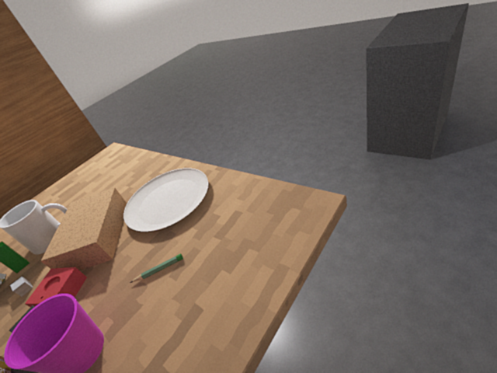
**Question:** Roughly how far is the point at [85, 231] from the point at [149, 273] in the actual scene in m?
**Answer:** 0.164

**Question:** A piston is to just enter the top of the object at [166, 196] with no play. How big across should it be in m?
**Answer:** 0.190

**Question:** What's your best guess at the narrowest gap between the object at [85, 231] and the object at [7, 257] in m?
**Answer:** 0.097

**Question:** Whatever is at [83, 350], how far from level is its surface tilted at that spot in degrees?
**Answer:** 81

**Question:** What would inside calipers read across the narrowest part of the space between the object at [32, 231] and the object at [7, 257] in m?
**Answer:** 0.016

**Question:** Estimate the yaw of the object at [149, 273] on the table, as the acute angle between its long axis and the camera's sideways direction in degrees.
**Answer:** 23

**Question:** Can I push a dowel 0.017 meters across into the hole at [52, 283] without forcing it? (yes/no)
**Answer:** Yes.

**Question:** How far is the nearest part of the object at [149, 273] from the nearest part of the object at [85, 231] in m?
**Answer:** 0.086

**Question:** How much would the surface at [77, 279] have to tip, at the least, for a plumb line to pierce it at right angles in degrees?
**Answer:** 90

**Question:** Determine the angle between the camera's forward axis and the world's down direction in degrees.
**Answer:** 52

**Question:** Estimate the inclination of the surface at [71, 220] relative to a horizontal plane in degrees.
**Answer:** 0

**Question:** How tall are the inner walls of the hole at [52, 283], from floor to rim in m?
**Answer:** 0.006

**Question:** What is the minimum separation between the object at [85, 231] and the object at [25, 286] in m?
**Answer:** 0.056

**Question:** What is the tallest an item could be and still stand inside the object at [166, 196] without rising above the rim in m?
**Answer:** 0.012

